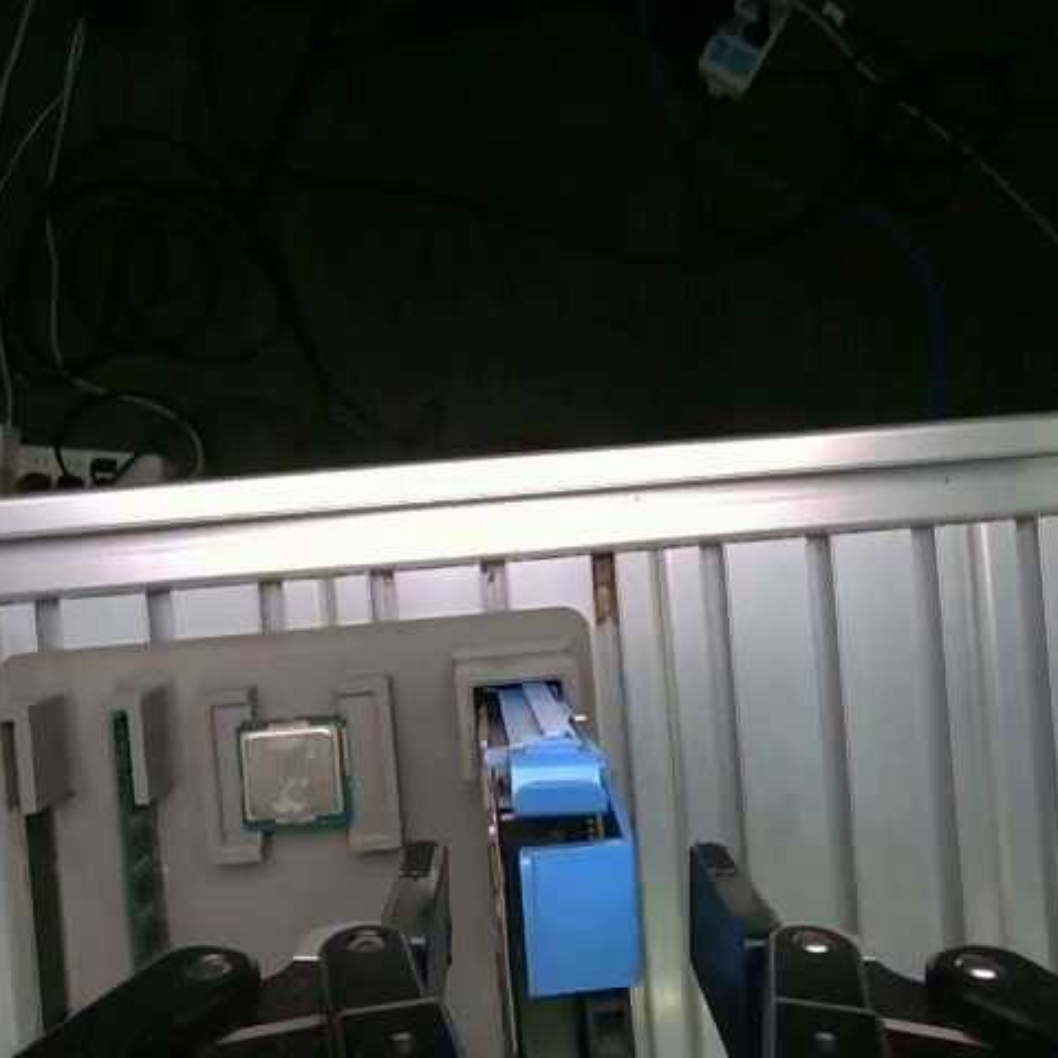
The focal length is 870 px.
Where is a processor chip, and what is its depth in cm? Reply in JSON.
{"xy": [294, 759], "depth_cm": 28.9}
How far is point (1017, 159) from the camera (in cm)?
117.2
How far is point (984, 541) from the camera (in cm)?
32.1
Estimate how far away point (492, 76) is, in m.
1.139
